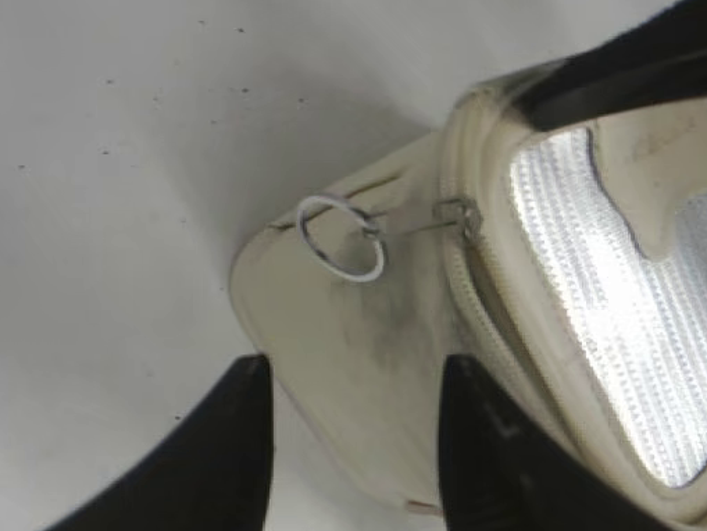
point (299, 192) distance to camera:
32.4 cm.
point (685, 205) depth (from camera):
22.7 cm.
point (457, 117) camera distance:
19.0 cm.
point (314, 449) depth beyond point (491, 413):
20.1 cm.
